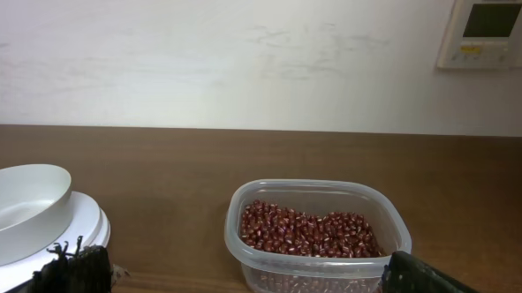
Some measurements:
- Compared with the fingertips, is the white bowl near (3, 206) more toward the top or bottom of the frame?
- top
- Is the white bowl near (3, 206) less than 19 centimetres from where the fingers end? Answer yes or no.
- no
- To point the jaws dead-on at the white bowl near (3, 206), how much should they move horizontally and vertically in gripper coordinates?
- left by 27.8 centimetres and down by 10.9 centimetres
